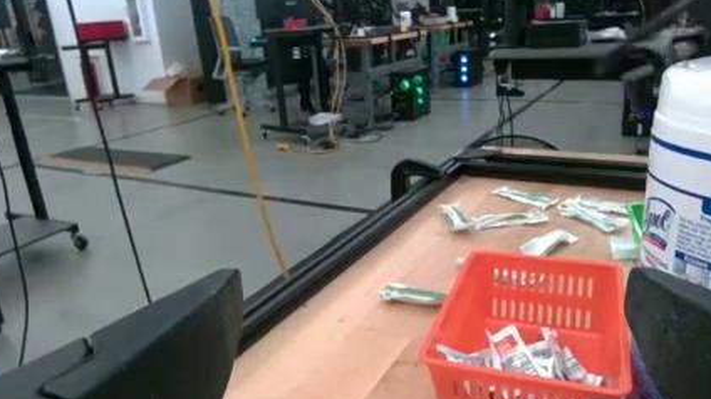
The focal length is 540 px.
In this image, the orange tray at (524, 346) is behind the spot at (207, 292) by roughly 10.5 inches.
The spot at (669, 316) has a depth from the camera of 3.5 inches.
The spot at (275, 195) lies at roughly 114.9 inches from the camera.
The spot at (472, 94) sits 192.6 inches from the camera.
Measured from the camera, the spot at (659, 116) is 9.5 inches away.
